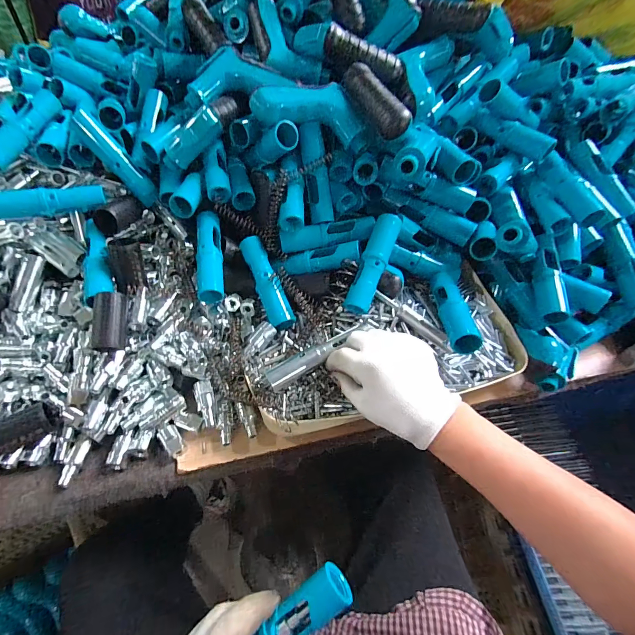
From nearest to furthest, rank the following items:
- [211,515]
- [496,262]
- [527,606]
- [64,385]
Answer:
[64,385] → [496,262] → [527,606] → [211,515]

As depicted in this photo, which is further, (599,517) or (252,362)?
(252,362)

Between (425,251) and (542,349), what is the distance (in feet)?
0.607

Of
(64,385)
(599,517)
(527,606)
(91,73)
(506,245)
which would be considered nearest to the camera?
(599,517)

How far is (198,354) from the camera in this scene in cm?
37.6

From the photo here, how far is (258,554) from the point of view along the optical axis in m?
0.820

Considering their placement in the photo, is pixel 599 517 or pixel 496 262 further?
pixel 496 262

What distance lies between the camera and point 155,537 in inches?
22.79

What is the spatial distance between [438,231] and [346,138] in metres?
0.165

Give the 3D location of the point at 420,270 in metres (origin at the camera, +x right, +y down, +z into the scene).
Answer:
(0.133, -0.060, 0.464)

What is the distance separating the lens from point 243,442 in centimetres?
38.1

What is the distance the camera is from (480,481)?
0.306 m

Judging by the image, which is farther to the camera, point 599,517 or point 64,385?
point 64,385

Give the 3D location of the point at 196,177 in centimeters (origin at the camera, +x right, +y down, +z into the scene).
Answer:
(-16.0, -18.2, 44.8)

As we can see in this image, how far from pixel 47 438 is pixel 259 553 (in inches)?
26.31

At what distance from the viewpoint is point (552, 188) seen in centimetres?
50.1

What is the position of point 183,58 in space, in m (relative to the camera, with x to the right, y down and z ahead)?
(-0.202, -0.385, 0.520)

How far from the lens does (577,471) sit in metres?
0.609

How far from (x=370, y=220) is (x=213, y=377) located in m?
0.277

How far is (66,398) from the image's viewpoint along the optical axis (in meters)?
0.369

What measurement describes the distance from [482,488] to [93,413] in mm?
400

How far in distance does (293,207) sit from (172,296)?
18.3cm

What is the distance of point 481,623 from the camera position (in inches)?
15.56
